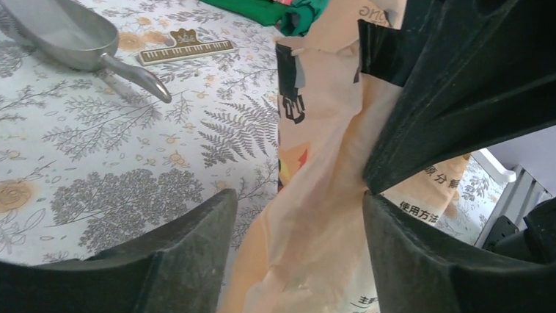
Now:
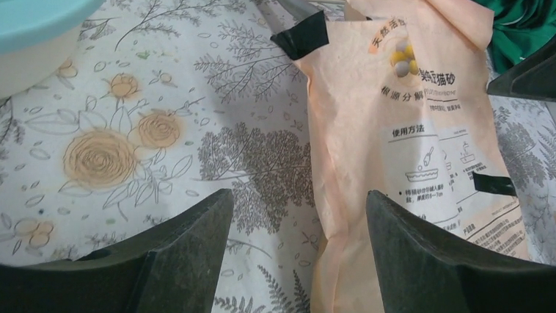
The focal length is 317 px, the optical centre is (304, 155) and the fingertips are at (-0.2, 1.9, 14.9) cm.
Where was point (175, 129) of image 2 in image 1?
[26, 192]
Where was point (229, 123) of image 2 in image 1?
[81, 175]
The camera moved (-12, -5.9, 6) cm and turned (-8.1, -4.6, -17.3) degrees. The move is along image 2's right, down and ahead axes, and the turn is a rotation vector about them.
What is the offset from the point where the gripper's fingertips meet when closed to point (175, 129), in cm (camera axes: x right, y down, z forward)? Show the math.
Same point in image 1: (26, 192)
Lens distortion: small
Corrected for the turn = (26, 192) rotated by (8.1, 4.6, 17.3) degrees = (73, 71)
Shift in x = 73 - 175 = -102 px
Pixels from centre = 73 - 304 = -231 px
Depth = (focal length * move right - pixels from centre * move ahead) / shift = (317 * (-12) - (-231) * 6) / (-102) = (-3804 - (-1386)) / (-102) = -2418 / (-102) = 23.7 cm
Right of the camera = (x - centre x) * depth / focal length = (175 - 304) * 23.7 / 317 = -9.6 cm
Down from the camera = (y - centre y) * depth / focal length = (129 - 155) * 23.7 / 317 = -1.9 cm
From the fingertips = (right, down, depth) - fingertips = (-9.6, -1.9, 23.7) - (-0.2, 1.9, 14.9) = (-9.4, -3.8, 8.8) cm
Between the fingers? no
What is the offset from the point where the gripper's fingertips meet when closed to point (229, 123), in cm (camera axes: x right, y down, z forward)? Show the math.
Same point in image 1: (81, 175)
Lens distortion: small
Corrected for the turn = (81, 175) rotated by (8.1, 4.6, 17.3) degrees = (124, 70)
Shift in x = 124 - 229 = -105 px
Pixels from centre = 124 - 304 = -180 px
Depth = (focal length * move right - pixels from centre * move ahead) / shift = (317 * (-12) - (-180) * 6) / (-105) = (-3804 - (-1080)) / (-105) = -2724 / (-105) = 25.9 cm
Right of the camera = (x - centre x) * depth / focal length = (229 - 304) * 25.9 / 317 = -6.1 cm
Down from the camera = (y - centre y) * depth / focal length = (123 - 155) * 25.9 / 317 = -2.6 cm
From the fingertips = (right, down, depth) - fingertips = (-6.1, -2.6, 25.9) - (-0.2, 1.9, 14.9) = (-5.9, -4.5, 11.0) cm
Between the fingers? no
